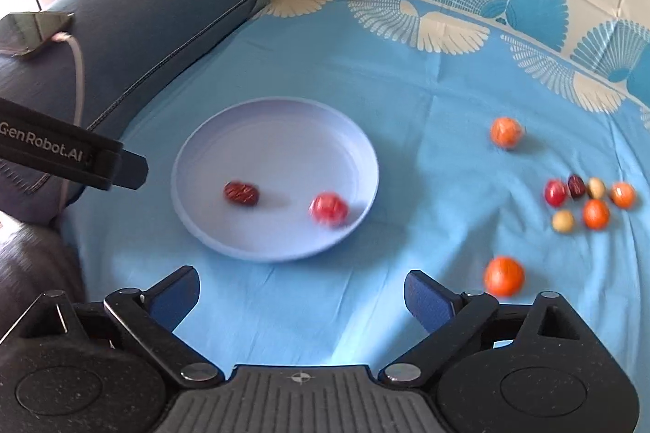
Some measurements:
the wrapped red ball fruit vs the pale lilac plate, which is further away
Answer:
It would be the pale lilac plate.
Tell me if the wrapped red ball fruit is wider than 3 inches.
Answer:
No.
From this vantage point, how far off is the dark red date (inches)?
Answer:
I'd estimate 12.2 inches.
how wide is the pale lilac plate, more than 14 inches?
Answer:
No.
